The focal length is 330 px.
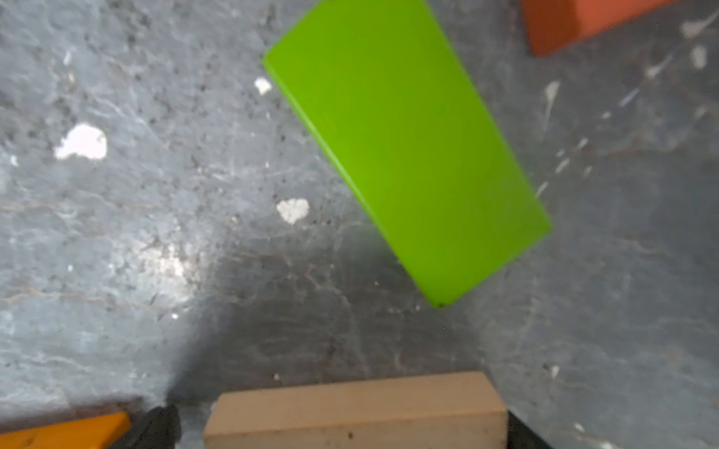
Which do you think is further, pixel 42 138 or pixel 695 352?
pixel 695 352

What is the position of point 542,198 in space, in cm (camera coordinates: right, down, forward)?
(4.4, -0.6, 8.5)

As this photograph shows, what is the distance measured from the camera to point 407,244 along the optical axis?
6.9 centimetres

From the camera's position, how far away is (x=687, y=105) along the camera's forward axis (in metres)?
0.082

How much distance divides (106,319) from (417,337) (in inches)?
3.35

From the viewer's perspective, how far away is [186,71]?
7.2 cm

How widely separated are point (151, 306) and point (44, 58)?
0.060m

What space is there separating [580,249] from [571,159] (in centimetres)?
2.2

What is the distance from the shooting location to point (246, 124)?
0.248 feet

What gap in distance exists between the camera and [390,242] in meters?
0.069

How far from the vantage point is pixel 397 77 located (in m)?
0.062

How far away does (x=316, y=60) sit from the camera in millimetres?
60

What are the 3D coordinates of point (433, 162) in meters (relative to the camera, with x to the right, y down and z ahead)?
(0.014, -0.011, 0.066)

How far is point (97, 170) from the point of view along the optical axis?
0.246 feet

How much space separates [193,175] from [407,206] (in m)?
0.052

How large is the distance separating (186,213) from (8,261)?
50 millimetres

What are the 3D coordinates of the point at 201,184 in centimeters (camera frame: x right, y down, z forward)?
(-3.9, -0.9, 7.7)

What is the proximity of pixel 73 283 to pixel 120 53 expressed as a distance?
0.056 meters

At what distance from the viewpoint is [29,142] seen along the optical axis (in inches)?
2.85
